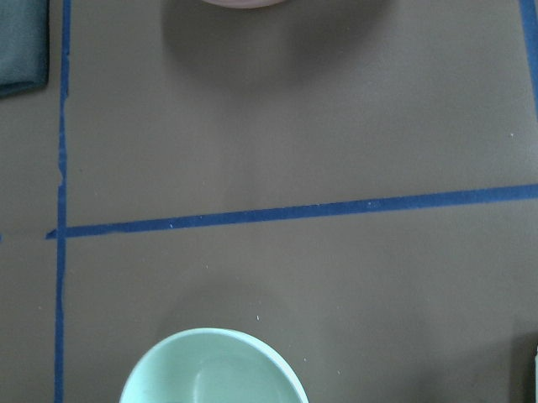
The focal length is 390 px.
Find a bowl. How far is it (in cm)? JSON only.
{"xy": [198, 365], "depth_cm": 29.6}
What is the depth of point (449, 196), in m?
0.279
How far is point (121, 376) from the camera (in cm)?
33.0
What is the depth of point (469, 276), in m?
0.270
